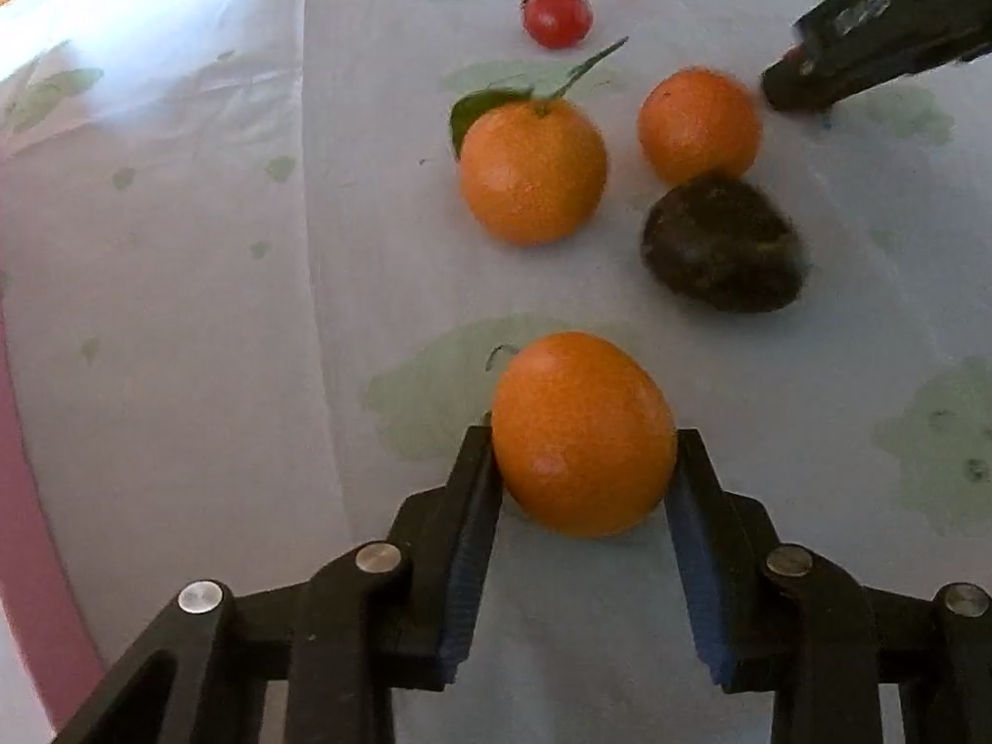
If a card slides sideways across the lens and the cherry tomato at (555, 12) is still visible after the dark wrinkled fruit at (718, 241) is hidden, which side did the card come from, left or right? Return JSON.
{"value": "right"}
Which direction, left or right, would the dark wrinkled fruit at (718, 241) need to go to end up on the other side of the cherry tomato at (555, 12) as seen by the camera? Return JSON.
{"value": "left"}
Trimming the image from the bottom edge upward, which of the cherry tomato at (555, 12) or the dark wrinkled fruit at (718, 241) stays visible longer? Return JSON.
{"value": "the cherry tomato"}
Which of the dark wrinkled fruit at (718, 241) or the cherry tomato at (555, 12) could a straight wire from the camera reach only using the longer length? Return JSON.
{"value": "the cherry tomato"}
Comparing closeness to the camera, which of these claims is a mistake: the cherry tomato at (555, 12) is nearer or the dark wrinkled fruit at (718, 241) is nearer? Return JSON.
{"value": "the cherry tomato is nearer"}
